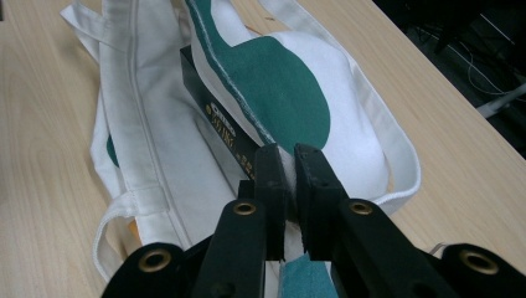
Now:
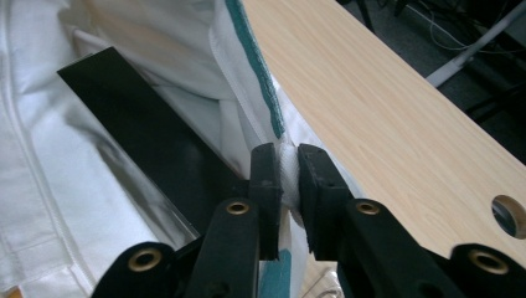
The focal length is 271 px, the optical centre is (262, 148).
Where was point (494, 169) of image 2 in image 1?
out of view
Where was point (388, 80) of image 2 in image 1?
[440, 104]
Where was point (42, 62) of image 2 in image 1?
[156, 44]
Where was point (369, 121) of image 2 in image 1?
[420, 137]
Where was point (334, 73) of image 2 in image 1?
[391, 91]
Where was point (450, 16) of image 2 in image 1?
[490, 61]
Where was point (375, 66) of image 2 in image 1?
[428, 90]
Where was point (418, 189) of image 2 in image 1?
[463, 206]
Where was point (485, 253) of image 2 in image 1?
on the gripper
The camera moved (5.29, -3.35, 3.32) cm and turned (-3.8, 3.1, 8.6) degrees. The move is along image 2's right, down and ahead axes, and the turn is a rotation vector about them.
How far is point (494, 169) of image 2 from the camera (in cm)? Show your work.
Match in image 1: out of view, so can't triangulate
Depth by eye ≈ 33.2 cm
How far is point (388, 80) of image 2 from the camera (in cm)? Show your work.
Match in image 1: (440, 104)
Lens distortion: small
With the camera's turn undone = (440, 104) rotated by (3.8, -3.1, -8.6) degrees = (413, 62)
Disparity in x = 413 − 388 = 25 px
Pixels from centre = 413 − 262 = 151 px
Depth = (focal length × move right − pixels from centre × move ahead) ÷ disparity = (271 × 5.29 − 151 × 3.32) ÷ 25 = (1433.59 − 501.32) ÷ 25 = 932.27 ÷ 25 = 37.3 cm
